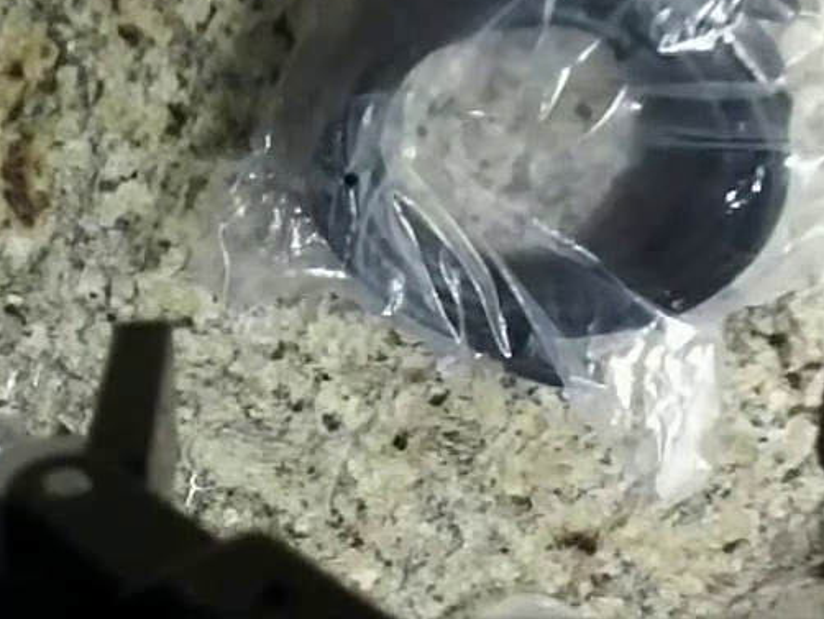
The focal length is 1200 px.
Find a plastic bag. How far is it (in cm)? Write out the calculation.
Position in the image: (585, 146)
Opposite edges: (304, 4), (798, 281)
Size in the image = √((798 − 304)² + (281 − 4)²) = 566 px
Real size ≈ 17.2 cm
Distance from the camera = focal length × real size ÷ size in the image = 1200 × 17.2 ÷ 566 = 36.5 cm
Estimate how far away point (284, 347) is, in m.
0.40
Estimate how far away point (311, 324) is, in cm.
39.1
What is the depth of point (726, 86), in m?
0.30
